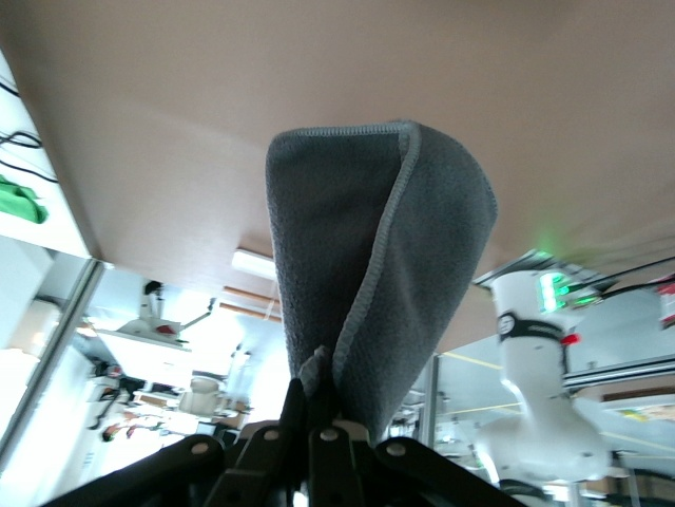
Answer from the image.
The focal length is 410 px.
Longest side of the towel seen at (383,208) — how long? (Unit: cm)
Judging from the image, the towel seen at (383,208) is about 12.5 cm long.
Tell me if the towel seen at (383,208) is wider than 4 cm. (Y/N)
Y
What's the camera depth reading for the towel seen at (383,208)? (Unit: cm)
The distance from the camera to the towel seen at (383,208) is 18.0 cm.
